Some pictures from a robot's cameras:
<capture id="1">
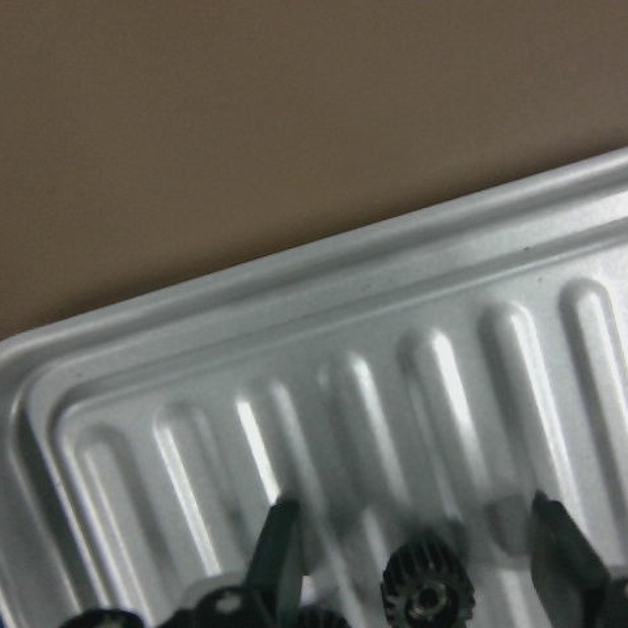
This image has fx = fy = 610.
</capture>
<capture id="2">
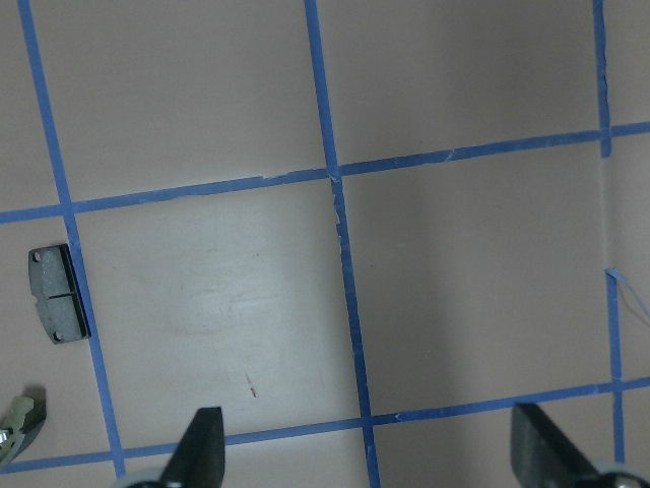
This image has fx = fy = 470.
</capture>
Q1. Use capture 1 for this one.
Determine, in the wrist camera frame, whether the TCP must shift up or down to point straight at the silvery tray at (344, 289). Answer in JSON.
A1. {"value": "up"}

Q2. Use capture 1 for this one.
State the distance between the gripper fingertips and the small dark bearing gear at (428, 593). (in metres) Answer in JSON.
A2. {"value_m": 0.017}

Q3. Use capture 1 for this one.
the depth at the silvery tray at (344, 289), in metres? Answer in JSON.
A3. {"value_m": 0.144}

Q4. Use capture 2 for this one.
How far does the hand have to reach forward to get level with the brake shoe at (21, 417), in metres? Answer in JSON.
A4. {"value_m": 0.245}

